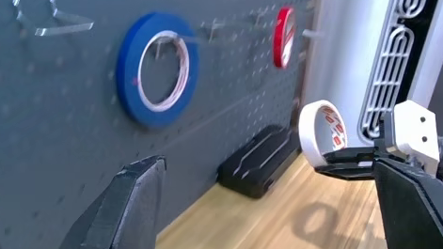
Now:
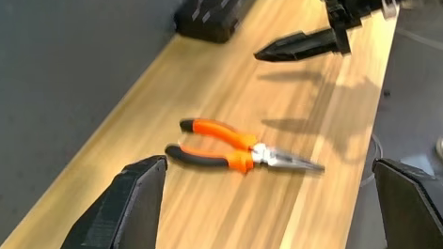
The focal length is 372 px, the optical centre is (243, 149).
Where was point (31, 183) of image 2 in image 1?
out of view
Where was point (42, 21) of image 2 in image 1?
[118, 164]
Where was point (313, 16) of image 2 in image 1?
[339, 188]
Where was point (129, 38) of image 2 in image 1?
[178, 184]
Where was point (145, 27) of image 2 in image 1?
[192, 176]
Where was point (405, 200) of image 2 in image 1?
on the gripper
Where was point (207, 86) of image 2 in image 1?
[236, 237]
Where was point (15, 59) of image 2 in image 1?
[88, 192]
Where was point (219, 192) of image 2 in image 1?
out of view
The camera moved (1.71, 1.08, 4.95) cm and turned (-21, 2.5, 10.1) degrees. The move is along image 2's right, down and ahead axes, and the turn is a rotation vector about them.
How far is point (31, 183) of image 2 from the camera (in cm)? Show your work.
In image 1: out of view, so can't triangulate
Depth by eye ≈ 34.9 cm
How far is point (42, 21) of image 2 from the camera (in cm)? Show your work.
In image 1: (118, 164)
Lens distortion: small
Without the rotation = (118, 164) rotated by (21, -2.5, -10.1) degrees = (86, 48)
Disparity in x = 86 - 42 = 44 px
Pixels from centre = 86 - 243 = -157 px
Depth = (focal length × move right - pixels from centre × move ahead) / disparity = (372 × 1.71 - (-157) × 4.95) / 44 = (636.12 - (-777.15)) / 44 = 1413.27 / 44 = 32.1 cm
